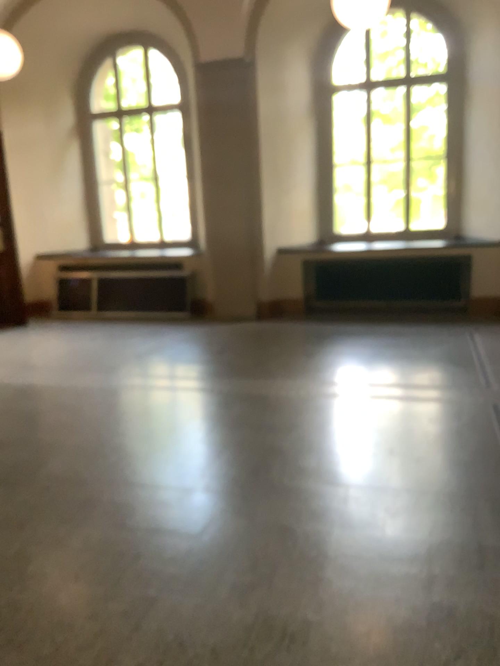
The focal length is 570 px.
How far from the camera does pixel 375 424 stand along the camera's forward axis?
371 cm

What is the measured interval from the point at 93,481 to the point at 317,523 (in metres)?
1.28

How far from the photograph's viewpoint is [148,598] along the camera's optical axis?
2150 millimetres

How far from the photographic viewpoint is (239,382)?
15.5 feet

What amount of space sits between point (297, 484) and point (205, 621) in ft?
3.52

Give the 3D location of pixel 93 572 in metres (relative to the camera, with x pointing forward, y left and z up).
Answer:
(2.32, 0.63, -1.01)

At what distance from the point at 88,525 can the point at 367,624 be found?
1368mm

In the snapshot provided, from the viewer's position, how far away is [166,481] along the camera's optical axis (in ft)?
10.1

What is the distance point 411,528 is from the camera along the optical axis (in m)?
2.52

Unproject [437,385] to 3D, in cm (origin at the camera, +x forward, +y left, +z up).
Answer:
(437, -145, -46)

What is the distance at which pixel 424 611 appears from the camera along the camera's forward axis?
2008 mm

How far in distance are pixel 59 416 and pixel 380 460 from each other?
233 centimetres

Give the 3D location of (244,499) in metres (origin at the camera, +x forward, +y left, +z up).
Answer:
(2.85, 0.02, -0.87)

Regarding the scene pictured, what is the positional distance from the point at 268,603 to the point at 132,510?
97 centimetres

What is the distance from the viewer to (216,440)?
11.9 ft

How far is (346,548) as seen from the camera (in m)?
2.39

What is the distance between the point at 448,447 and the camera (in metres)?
3.31
